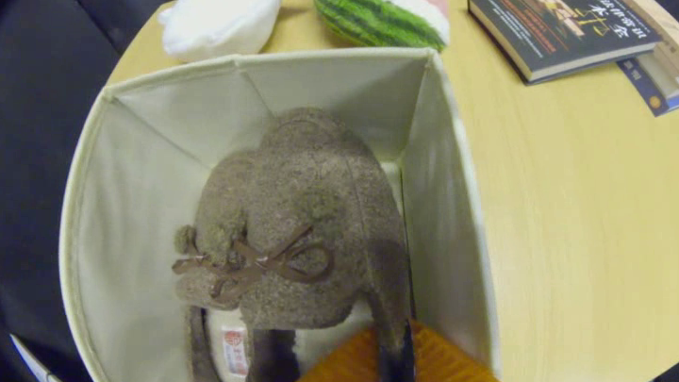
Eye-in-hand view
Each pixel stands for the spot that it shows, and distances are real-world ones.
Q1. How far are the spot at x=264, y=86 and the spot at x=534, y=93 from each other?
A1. 32.1 centimeters

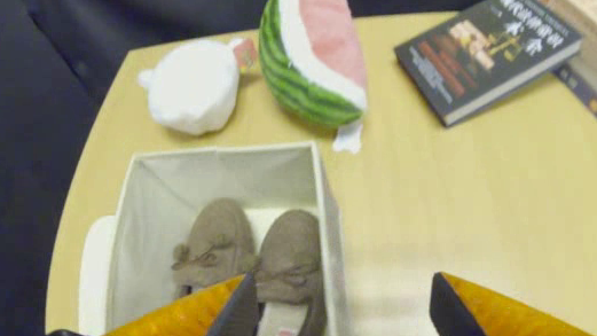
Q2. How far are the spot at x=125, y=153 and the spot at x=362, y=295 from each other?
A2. 45.1 centimeters

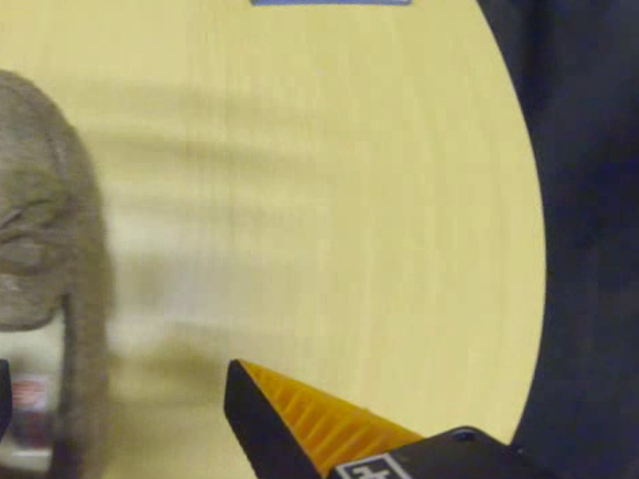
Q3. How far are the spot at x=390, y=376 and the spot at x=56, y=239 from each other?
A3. 21.3 centimeters

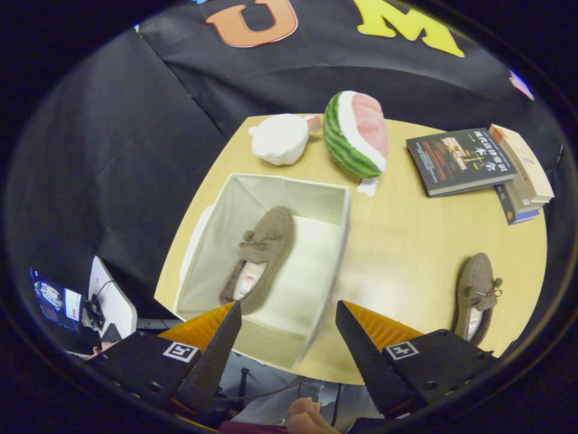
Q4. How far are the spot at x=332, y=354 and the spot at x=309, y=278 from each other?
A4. 18.3 centimeters

